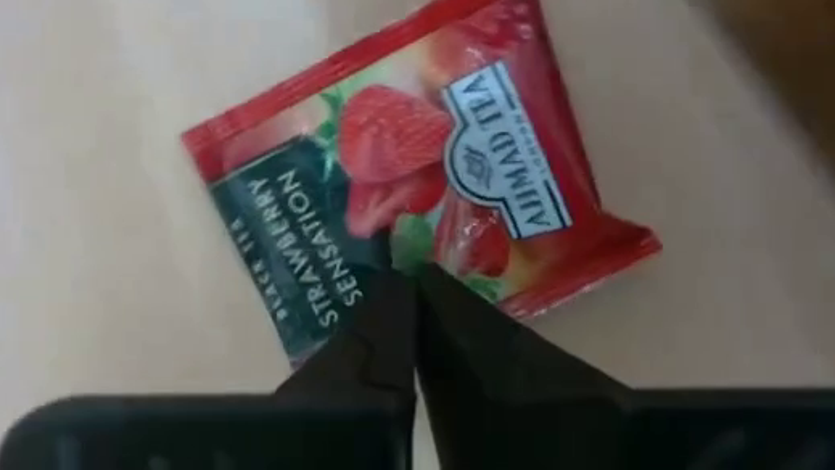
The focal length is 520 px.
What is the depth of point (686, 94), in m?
0.096
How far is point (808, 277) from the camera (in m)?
0.093
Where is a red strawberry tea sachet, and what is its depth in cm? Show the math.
Pixel: (403, 163)
Endpoints: (251, 272), (571, 113)
Apparent size = sqrt((571 - 251)^2 + (272 - 113)^2) = 357 px
Actual size: about 6.9 cm
Distance = focal length * actual size / apparent size = 520 * 6.9 / 357 = 10.1 cm
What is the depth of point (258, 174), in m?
0.105
